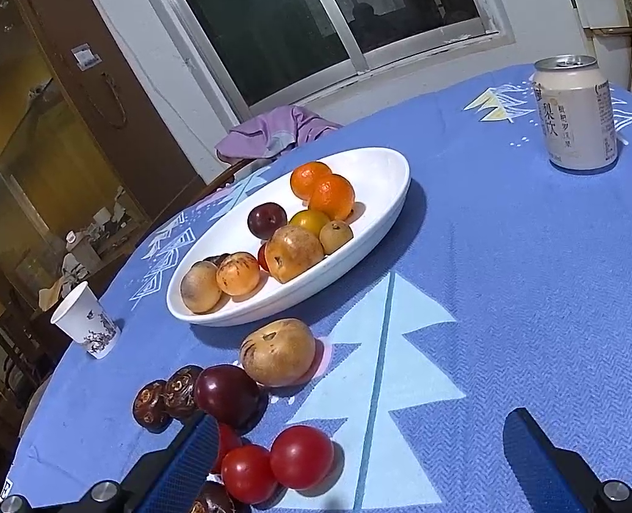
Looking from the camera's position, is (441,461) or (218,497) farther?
(218,497)

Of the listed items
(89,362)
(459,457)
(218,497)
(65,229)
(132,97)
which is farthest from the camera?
(65,229)

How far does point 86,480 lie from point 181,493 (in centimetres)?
27.8

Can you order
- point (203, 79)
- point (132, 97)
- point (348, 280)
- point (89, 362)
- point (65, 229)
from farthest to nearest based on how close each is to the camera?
point (65, 229) > point (203, 79) > point (132, 97) > point (89, 362) > point (348, 280)

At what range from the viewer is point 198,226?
61.4cm

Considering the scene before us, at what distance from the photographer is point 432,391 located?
170 mm

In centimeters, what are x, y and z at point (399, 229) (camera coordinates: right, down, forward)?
(6.8, -2.3, 30.4)

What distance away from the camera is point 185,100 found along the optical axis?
1424 mm

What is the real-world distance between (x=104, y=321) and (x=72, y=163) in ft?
3.83

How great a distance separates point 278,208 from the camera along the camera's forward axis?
0.38m

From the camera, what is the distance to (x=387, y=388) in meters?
0.19

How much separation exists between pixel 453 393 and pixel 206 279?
224 mm

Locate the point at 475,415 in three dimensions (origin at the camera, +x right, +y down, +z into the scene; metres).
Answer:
(0.071, 0.071, 0.148)

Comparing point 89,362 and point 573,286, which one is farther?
point 89,362

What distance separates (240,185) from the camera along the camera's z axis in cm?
65.7

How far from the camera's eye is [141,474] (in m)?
0.07

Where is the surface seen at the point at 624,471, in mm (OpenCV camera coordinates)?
(116, 78, 88)

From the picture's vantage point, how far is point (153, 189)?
1339mm

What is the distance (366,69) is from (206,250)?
1.24 meters

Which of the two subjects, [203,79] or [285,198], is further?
[203,79]

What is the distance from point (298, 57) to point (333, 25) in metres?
0.21

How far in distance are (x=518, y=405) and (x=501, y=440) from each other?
18 millimetres

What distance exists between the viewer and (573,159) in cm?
24.3
